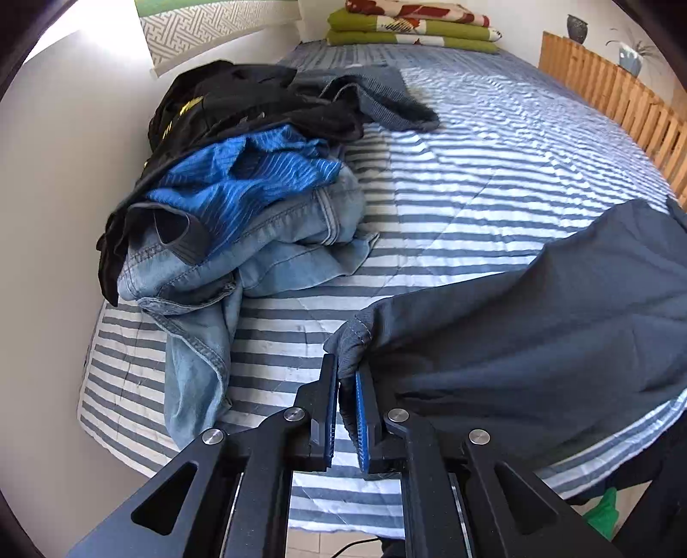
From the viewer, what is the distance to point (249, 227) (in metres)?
0.162

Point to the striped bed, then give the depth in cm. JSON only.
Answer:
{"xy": [451, 206], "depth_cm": 25.2}

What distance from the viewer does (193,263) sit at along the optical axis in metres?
0.145

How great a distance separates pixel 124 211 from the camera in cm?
12.9

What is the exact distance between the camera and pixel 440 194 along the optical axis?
0.261 metres

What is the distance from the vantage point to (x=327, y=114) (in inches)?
9.22

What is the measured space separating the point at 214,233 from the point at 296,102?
212 mm

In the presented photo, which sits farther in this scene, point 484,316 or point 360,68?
point 360,68

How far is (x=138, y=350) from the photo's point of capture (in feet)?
0.733

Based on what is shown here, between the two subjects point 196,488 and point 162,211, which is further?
point 162,211

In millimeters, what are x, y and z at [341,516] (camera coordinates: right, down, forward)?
(-1, 163, 139)

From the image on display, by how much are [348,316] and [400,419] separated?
0.145 metres

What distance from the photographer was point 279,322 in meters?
0.219

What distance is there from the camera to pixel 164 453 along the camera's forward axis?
17.1cm

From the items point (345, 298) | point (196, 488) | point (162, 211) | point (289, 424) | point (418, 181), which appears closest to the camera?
point (196, 488)

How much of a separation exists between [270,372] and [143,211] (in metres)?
0.158

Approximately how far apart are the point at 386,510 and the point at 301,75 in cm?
57.9

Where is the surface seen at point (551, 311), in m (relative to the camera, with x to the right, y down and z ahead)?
(0.174, 0.017, 0.168)

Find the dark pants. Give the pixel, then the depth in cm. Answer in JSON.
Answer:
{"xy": [537, 335], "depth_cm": 15.9}
